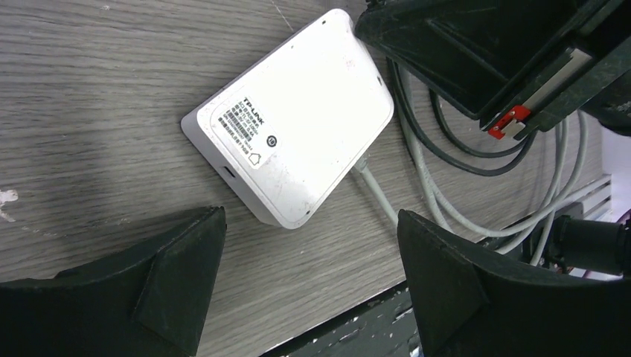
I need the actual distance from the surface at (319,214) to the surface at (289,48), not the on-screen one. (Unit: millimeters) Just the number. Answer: 91
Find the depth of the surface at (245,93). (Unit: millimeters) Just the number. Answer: 134
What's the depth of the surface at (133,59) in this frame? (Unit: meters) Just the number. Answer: 0.129
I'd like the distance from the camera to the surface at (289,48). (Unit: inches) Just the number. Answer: 5.8
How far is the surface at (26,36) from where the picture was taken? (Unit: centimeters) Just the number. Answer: 10.9
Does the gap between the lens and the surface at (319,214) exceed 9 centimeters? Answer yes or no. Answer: Yes
